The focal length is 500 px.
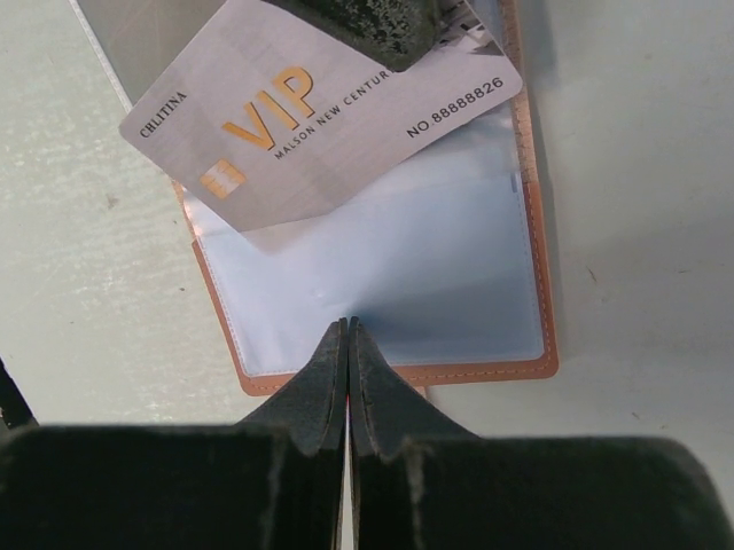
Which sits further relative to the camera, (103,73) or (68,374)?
(68,374)

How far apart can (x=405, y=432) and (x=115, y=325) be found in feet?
0.48

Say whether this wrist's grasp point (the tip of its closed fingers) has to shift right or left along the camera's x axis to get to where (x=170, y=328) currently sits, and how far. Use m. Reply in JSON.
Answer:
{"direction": "left", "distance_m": 0.065}

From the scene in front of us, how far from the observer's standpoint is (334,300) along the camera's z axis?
0.487 ft

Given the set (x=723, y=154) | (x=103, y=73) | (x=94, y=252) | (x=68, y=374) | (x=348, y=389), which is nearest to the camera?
(x=348, y=389)

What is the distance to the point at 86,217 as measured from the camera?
16.3 cm

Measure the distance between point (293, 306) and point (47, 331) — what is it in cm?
11.0

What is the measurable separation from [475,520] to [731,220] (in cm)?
12.8

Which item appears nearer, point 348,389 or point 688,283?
point 348,389

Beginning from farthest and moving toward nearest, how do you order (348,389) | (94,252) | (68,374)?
(68,374), (94,252), (348,389)

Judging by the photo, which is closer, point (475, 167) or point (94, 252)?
point (475, 167)

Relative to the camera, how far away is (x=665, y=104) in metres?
0.12

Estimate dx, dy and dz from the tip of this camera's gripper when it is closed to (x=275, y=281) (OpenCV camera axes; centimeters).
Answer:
(-2.2, -1.5, 0.1)

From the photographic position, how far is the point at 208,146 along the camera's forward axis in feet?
0.40

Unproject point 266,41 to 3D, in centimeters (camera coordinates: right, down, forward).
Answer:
(-2.1, -4.9, 10.2)

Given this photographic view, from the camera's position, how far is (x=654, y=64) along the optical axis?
114 millimetres

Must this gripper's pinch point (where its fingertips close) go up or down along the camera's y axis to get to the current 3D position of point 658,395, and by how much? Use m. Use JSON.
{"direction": "down", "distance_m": 0.018}

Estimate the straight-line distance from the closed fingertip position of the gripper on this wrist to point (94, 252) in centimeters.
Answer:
9.4

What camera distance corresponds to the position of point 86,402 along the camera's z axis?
0.657 ft

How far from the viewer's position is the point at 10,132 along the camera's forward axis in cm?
15.7

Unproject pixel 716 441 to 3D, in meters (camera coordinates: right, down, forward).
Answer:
(0.103, 0.049, 0.148)

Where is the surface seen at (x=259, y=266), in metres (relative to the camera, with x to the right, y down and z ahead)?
(-0.033, -0.003, 0.150)

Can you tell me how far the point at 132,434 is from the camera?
0.03m

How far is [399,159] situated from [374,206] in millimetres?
16

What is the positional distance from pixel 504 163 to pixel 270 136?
0.191 feet

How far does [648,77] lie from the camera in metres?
0.12

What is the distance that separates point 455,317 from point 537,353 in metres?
0.03
